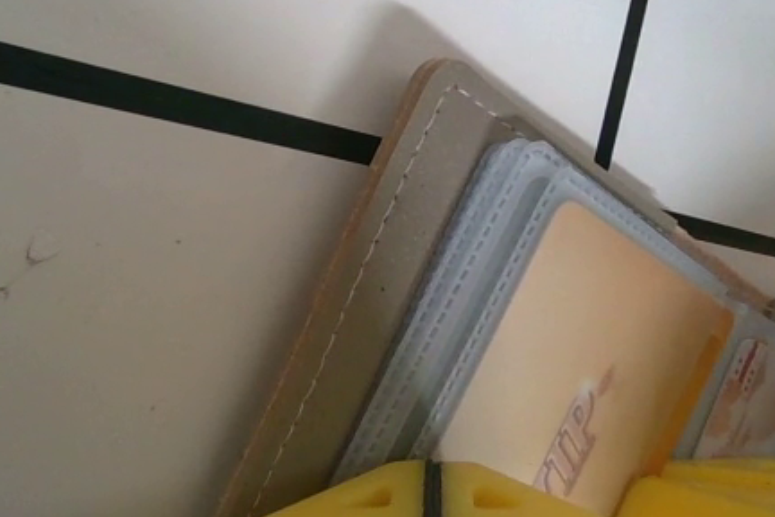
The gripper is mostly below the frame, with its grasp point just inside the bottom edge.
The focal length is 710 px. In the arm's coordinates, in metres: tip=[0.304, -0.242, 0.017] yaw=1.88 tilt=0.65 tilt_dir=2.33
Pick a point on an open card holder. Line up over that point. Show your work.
Open card holder: at (372, 288)
Spot straight below the gripper: (385, 459)
Offset right in the picture ~ -0.007 m
Offset up in the picture ~ 0.028 m
Picture right, in the arm's axes = (cos(yaw), sin(yaw)) = (cos(1.88), sin(1.88)) = (-0.304, 0.953)
Picture up, in the arm's axes = (-sin(yaw), cos(yaw)) = (-0.953, -0.304)
Move = offset right * picture right + offset up * picture up = -0.007 * (-0.304, 0.953) + 0.028 * (-0.953, -0.304) = (-0.025, -0.015) m
Target = tip + move = (0.304, -0.242) + (-0.025, -0.015) = (0.279, -0.257) m
Distance to move = sqrt((-0.025)**2 + (-0.015)**2) = 0.029 m
Lined up before the move (within 0.02 m)? 0.029 >= 0.02, so no
